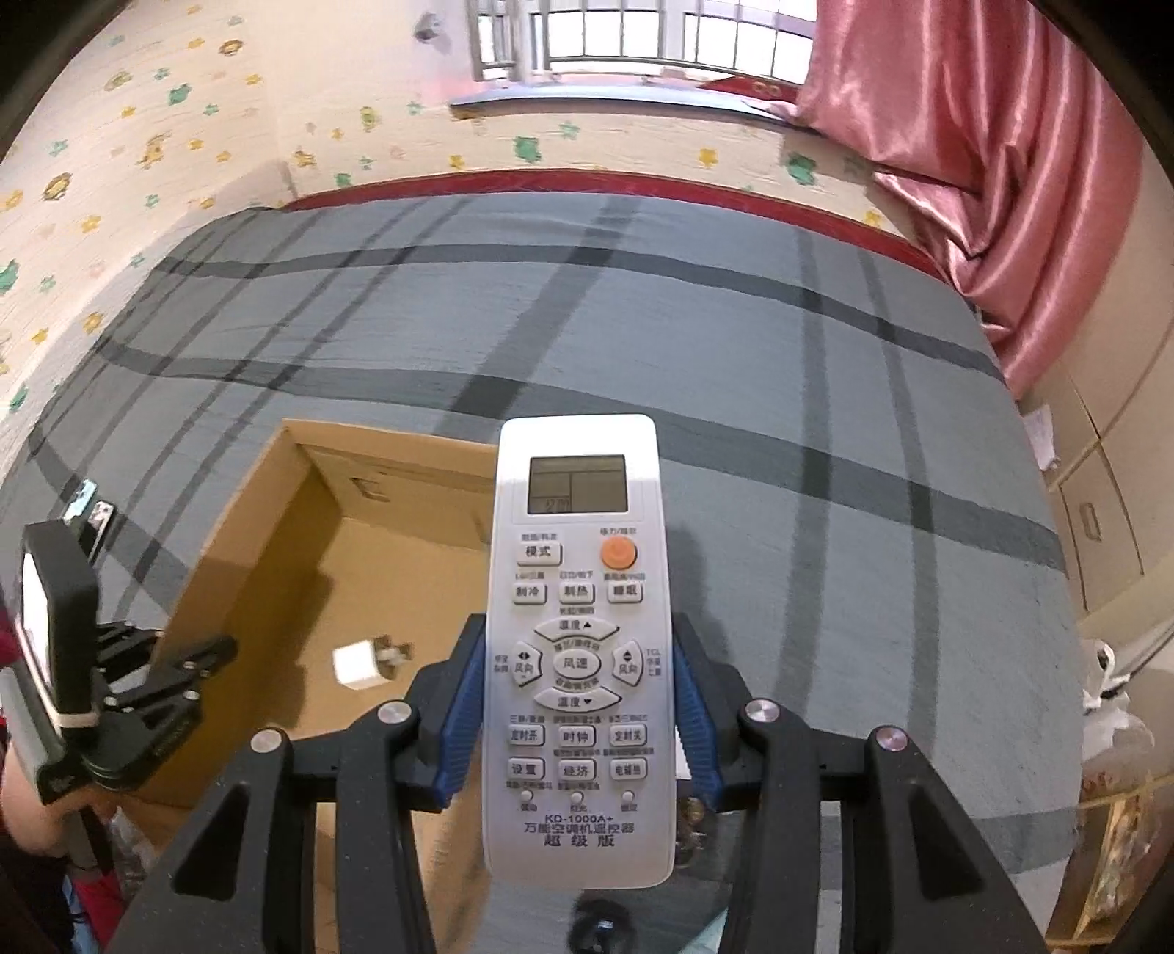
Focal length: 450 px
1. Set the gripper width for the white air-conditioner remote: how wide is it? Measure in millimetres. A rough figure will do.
46
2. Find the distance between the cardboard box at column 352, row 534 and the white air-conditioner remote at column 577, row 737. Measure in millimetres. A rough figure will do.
307
